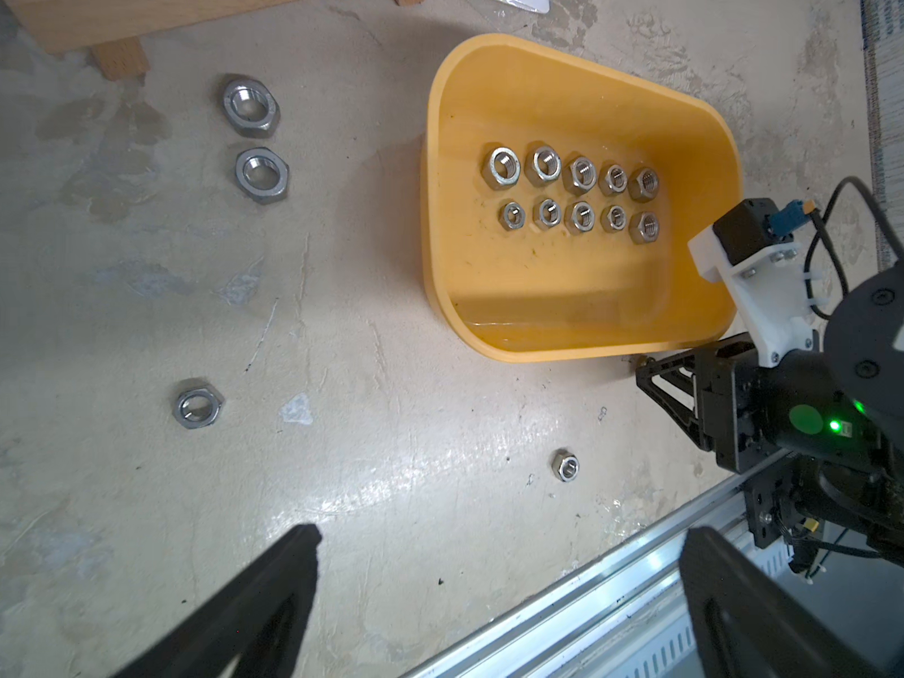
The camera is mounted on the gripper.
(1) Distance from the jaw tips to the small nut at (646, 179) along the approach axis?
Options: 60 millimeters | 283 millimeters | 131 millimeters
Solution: 283 millimeters
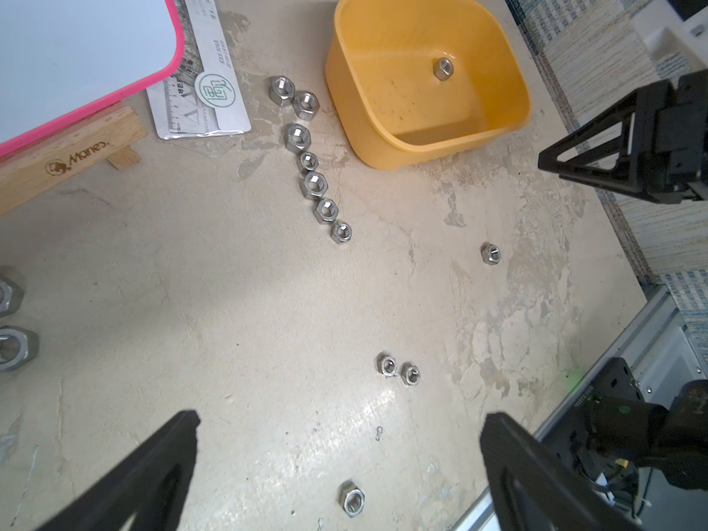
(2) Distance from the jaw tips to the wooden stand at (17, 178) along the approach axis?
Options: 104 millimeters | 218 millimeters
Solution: 104 millimeters
